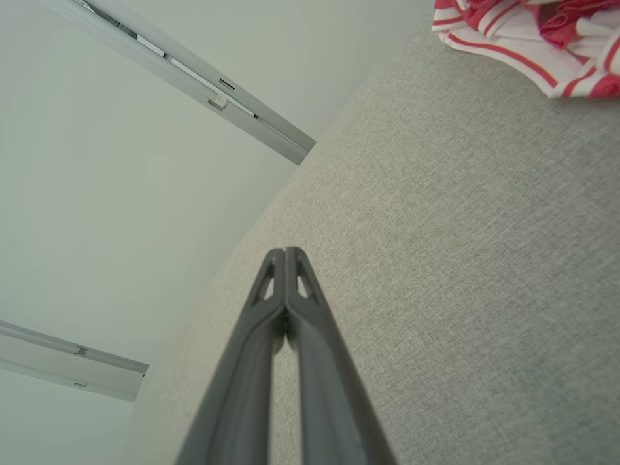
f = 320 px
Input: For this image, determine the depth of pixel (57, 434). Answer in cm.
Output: 84.4
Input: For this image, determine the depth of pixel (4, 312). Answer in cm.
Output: 87.9
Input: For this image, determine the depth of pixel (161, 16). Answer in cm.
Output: 58.8
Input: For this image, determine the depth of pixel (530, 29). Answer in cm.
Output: 20.9
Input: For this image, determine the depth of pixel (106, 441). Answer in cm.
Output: 91.8
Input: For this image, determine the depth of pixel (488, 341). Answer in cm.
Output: 16.1
